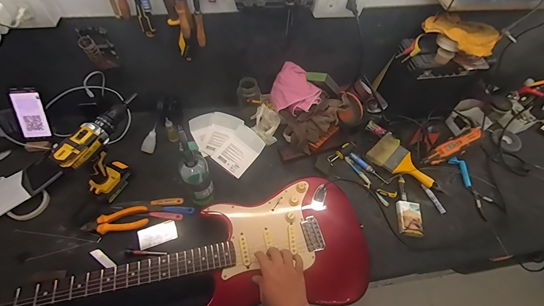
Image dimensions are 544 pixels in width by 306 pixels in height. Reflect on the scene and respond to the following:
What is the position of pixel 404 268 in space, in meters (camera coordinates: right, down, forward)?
(0.343, 0.300, 0.720)

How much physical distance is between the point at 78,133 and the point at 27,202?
272 mm

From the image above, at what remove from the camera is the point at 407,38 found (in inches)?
30.67

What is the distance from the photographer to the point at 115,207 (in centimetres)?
71.0

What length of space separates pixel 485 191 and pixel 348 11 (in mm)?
668

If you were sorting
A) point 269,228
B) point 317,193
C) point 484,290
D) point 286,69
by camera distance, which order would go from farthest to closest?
point 484,290, point 286,69, point 317,193, point 269,228

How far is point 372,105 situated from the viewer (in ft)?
2.968

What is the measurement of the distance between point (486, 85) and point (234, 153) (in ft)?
2.892

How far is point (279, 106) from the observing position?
79.9 centimetres

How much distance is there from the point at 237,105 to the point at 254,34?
0.250 m

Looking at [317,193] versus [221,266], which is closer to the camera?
[221,266]

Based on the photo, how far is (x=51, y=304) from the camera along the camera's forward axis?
21.25 inches

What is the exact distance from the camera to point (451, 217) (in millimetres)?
768

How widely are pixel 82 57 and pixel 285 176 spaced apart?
63.0cm

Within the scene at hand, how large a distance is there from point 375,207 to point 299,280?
1.127 ft

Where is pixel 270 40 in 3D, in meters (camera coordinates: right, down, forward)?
(-0.005, -0.303, 0.750)

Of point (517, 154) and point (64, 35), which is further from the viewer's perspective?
point (517, 154)

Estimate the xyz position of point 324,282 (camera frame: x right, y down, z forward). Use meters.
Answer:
(0.122, 0.300, 0.645)

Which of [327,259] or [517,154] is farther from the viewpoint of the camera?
[517,154]

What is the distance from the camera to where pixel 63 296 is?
0.548 metres

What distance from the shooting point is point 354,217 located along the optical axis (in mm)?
727

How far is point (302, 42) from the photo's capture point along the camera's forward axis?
78.7 cm

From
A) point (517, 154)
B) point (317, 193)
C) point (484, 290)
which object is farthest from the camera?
point (484, 290)
